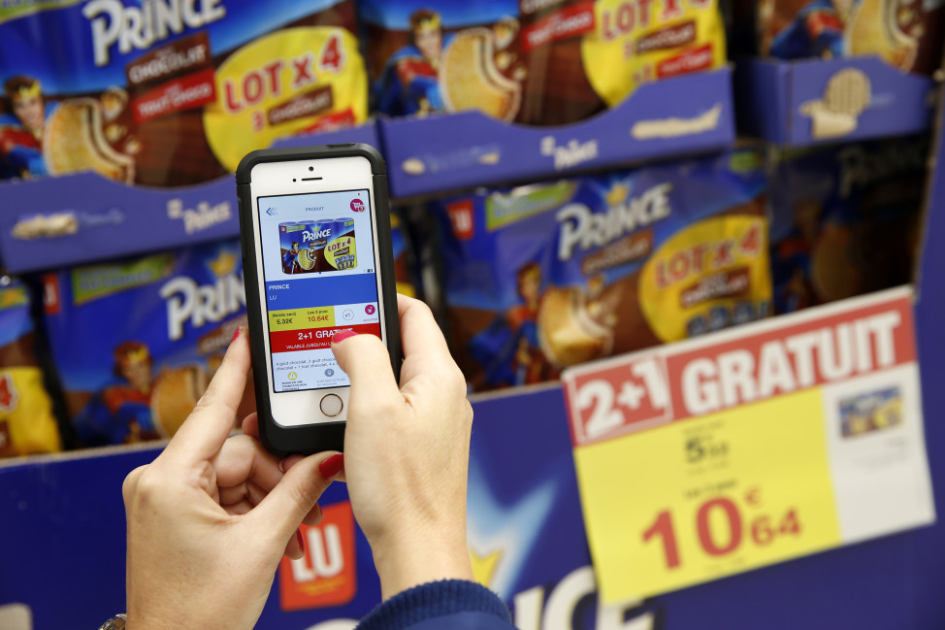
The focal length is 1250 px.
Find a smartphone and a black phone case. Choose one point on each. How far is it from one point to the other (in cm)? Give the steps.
Smartphone: pixel (314, 283), depth ≈ 55.9 cm
Black phone case: pixel (256, 320), depth ≈ 55.5 cm
Difference across the image ≈ 3.0 cm
Depth difference = 55.9 - 55.5 = 0.4 cm
Total distance = √(difference across the image² + depth difference²) = √(3.0² + 0.4²) = 3.0 cm
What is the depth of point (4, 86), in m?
0.687
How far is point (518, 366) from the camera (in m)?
0.788
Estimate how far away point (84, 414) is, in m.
0.735
